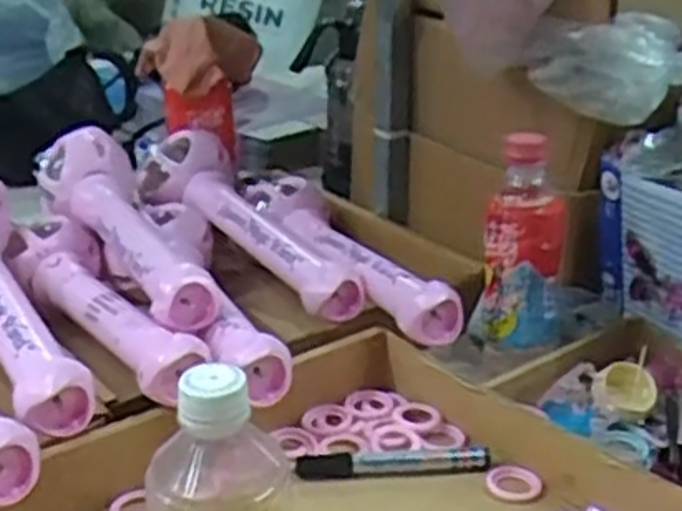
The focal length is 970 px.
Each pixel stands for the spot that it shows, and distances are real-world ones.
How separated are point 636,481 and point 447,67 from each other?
384 mm

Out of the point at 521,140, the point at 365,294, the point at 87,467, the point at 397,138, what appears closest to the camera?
the point at 87,467

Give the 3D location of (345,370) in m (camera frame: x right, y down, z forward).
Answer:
(0.004, 0.088, 0.741)

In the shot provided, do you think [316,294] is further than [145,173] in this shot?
No

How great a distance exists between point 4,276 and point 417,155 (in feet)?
1.34

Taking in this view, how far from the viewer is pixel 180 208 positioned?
35.60 inches

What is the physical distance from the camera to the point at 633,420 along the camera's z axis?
2.344 ft

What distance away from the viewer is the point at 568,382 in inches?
28.69

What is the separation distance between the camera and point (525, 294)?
743 millimetres

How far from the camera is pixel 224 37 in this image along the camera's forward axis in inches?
40.53

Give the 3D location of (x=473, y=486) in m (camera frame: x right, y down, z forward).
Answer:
(0.092, 0.160, 0.671)

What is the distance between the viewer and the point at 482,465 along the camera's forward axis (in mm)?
679

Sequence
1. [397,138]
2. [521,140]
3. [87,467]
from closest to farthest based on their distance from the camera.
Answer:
1. [87,467]
2. [521,140]
3. [397,138]

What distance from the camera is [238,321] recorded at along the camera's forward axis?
701 mm

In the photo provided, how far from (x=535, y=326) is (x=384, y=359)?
12.1 cm

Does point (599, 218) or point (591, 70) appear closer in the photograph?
point (591, 70)

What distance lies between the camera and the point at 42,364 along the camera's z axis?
0.63m

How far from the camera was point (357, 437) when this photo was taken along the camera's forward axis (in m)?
0.71

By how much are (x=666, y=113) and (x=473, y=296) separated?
0.738ft

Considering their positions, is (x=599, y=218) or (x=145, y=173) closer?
(x=599, y=218)

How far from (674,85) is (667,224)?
13.4cm

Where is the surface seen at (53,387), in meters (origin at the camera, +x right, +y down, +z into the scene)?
(-0.178, 0.082, 0.609)

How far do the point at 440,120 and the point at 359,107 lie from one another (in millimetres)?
125
